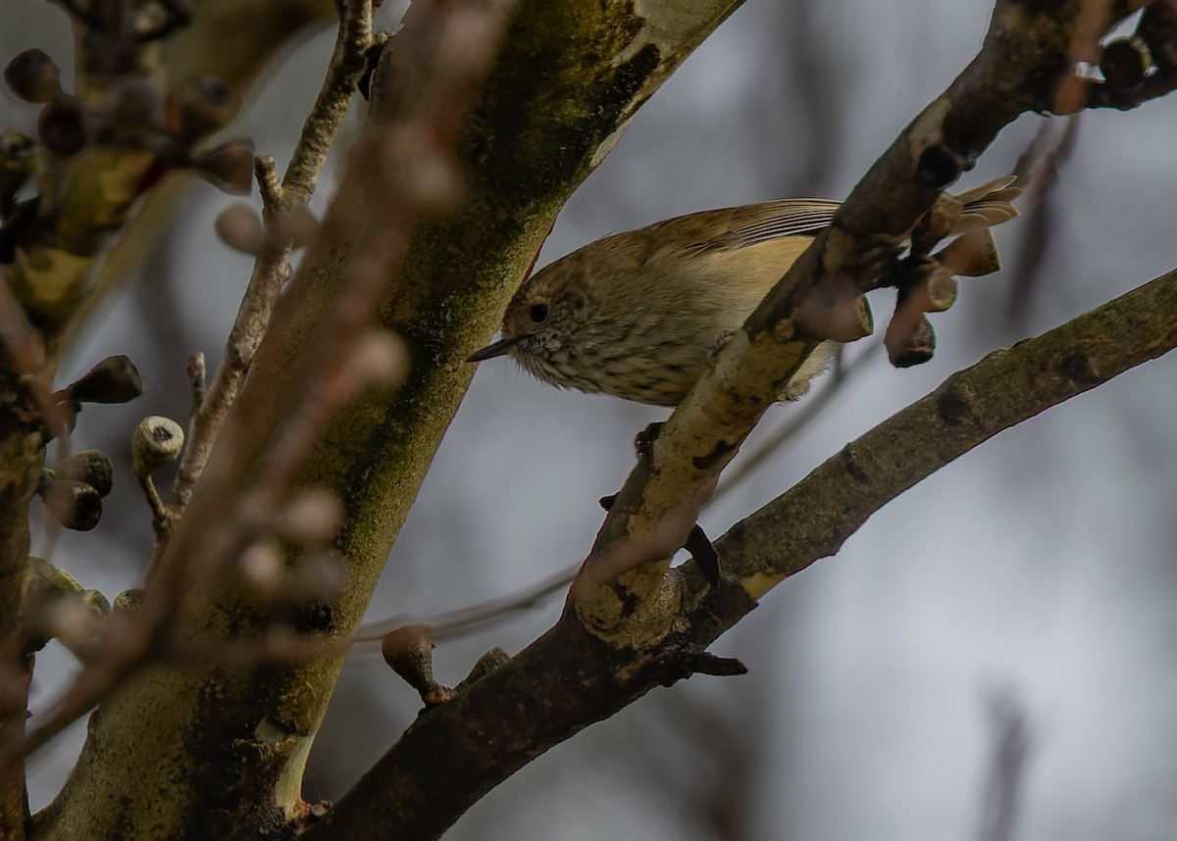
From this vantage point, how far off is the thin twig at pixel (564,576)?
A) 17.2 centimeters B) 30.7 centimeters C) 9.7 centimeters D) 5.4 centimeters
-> B
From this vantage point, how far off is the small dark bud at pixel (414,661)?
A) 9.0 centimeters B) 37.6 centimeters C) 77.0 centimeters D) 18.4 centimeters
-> B
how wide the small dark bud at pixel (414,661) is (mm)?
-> 8 millimeters
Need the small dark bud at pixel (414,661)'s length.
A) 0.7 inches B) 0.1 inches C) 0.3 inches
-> A
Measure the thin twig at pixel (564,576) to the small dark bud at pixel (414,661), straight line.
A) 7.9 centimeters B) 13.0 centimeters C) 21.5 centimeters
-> A
